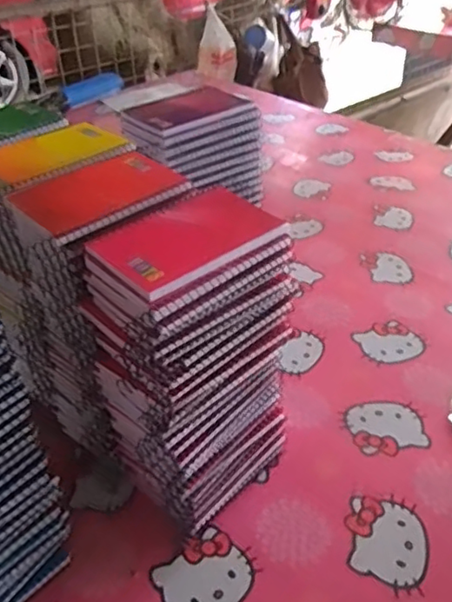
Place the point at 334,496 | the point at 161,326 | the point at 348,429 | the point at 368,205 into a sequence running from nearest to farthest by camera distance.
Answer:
1. the point at 161,326
2. the point at 334,496
3. the point at 348,429
4. the point at 368,205

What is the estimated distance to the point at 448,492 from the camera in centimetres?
59.1

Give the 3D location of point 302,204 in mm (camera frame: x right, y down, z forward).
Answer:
(137, -174, 1065)

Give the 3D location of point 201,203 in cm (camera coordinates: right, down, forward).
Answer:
(-2.0, -7.8, 47.3)

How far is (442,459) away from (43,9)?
130.3 centimetres

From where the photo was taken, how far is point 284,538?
558 mm

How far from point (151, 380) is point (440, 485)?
34.1 cm

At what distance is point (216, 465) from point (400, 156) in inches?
34.83

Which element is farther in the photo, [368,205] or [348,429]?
[368,205]

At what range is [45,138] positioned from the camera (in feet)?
1.941

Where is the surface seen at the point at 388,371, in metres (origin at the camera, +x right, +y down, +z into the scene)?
(0.194, 0.084, 0.723)

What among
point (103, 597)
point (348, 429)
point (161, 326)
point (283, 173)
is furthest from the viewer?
point (283, 173)

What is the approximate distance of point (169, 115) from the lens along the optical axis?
0.636 meters

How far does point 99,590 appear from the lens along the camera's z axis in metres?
0.521

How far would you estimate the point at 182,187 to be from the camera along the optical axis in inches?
19.68

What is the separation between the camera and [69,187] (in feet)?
1.695

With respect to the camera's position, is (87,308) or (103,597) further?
(103,597)

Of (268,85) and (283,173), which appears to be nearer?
(283,173)

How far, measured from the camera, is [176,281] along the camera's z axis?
15.83 inches

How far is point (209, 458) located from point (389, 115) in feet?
7.529

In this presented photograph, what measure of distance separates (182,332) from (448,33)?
2.215m

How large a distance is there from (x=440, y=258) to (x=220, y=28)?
1.100m

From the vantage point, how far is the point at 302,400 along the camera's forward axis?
68.1 cm
